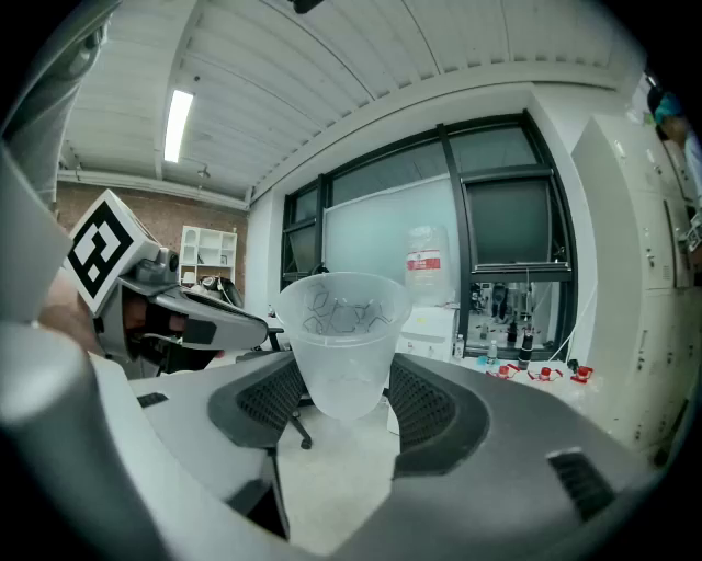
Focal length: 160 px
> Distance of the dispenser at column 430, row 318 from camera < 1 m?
Yes.
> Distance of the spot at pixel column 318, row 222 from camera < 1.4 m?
No.
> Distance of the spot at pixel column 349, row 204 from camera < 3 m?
Yes.
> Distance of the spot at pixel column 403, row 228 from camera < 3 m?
Yes.
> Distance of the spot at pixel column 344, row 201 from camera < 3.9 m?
Yes.
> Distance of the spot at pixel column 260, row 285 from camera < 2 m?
No.
